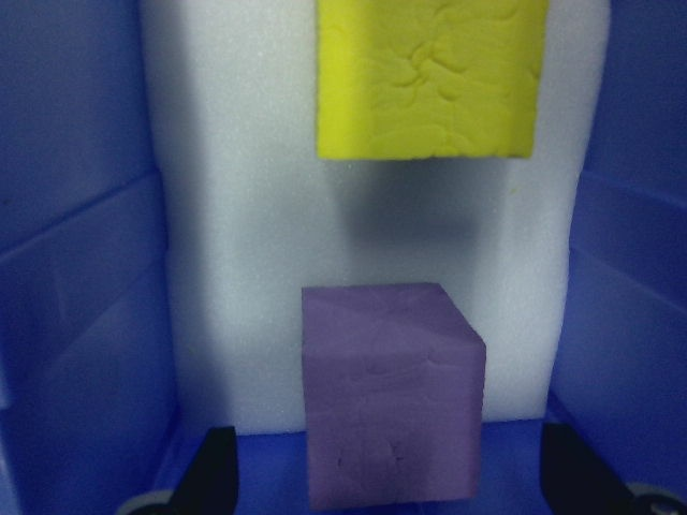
> What's the camera depth reading for the purple block at (389, 403) in cm?
15.8 cm
> Which one is less deep in the scene, the white foam liner at (232, 268) or the yellow block at (428, 76)?
the yellow block
> Which is closer to where the photo was taken from, point (291, 55) or point (98, 464)?
point (98, 464)
> Depth difference? point (545, 261) vs. point (323, 376). [cm]
5.5 cm
> I'd like to know which is nearer the camera: point (655, 225) or point (4, 393).
point (4, 393)
> How far is point (388, 453) from me, looking through this camera in cm?
16.4 cm
> Taking depth into account, what's the distance between the white foam liner at (232, 268) and the purple block at (389, 403) in cm?
8.5 cm
